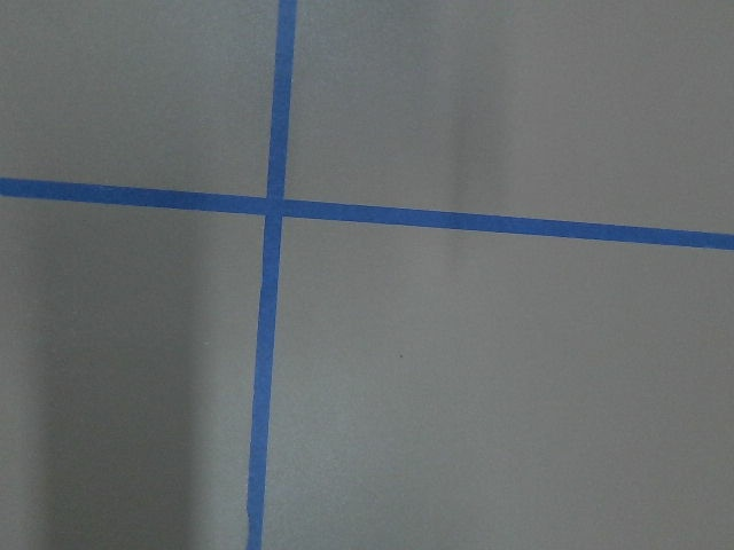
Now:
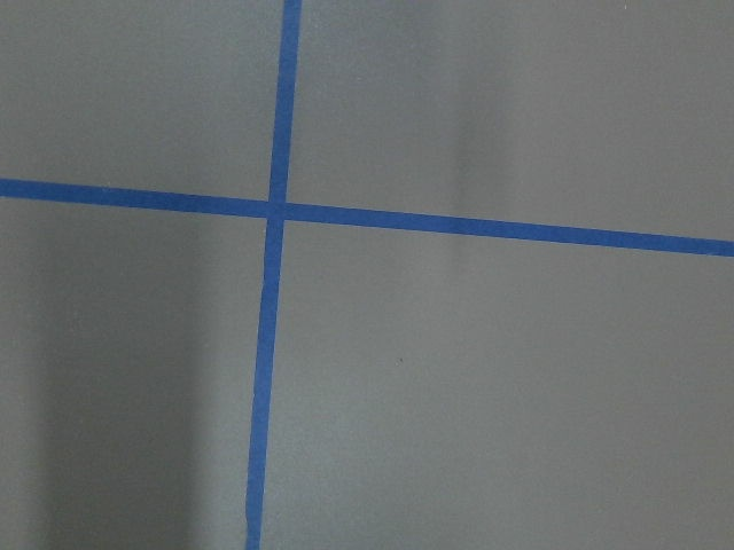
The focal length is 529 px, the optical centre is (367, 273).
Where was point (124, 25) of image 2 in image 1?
[119, 22]
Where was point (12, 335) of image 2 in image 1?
[10, 334]
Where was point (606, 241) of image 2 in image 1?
[606, 235]
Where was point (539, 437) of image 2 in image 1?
[540, 431]
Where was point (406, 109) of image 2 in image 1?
[404, 104]
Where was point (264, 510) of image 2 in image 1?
[265, 507]
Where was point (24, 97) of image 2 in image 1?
[19, 96]
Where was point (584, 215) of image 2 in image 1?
[584, 209]
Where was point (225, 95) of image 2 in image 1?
[221, 91]
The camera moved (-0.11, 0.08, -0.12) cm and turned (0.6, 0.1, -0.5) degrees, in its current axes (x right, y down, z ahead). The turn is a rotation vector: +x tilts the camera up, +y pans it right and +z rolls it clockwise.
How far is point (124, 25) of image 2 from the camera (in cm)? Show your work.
In image 1: (119, 22)
Lens distortion: small
With the camera's turn undone = (119, 22) rotated by (-0.6, -0.1, 0.5) degrees = (121, 26)
Disparity in x = 121 - 124 = -3 px, too small to triangulate
Depth by eye ≈ 29.5 cm
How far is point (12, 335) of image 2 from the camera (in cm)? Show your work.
In image 1: (10, 334)
Lens distortion: small
With the camera's turn undone = (10, 334) rotated by (-0.6, -0.1, 0.5) degrees = (8, 337)
Disparity in x = 8 - 12 = -4 px, too small to triangulate
Depth by eye ≈ 29.6 cm
